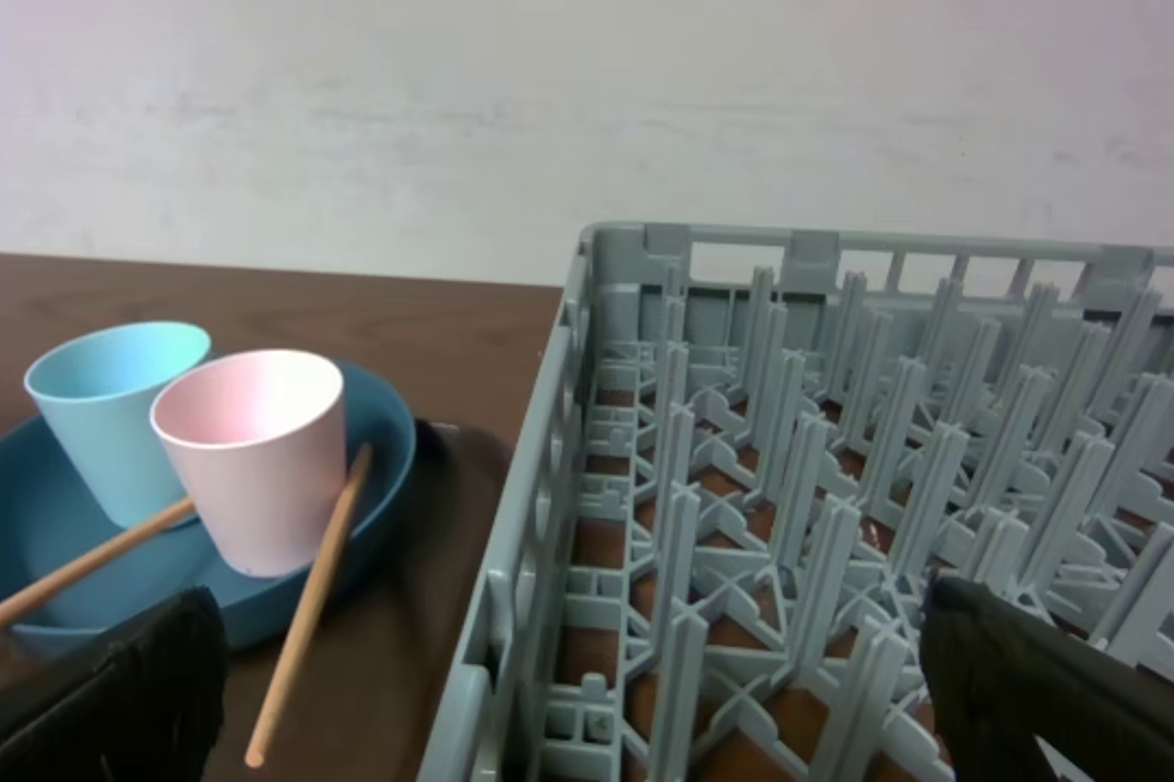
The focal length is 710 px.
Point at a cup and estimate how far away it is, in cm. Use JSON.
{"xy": [251, 412], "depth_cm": 32.8}
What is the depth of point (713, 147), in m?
0.551
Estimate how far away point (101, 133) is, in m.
0.616
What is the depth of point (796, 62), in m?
0.514
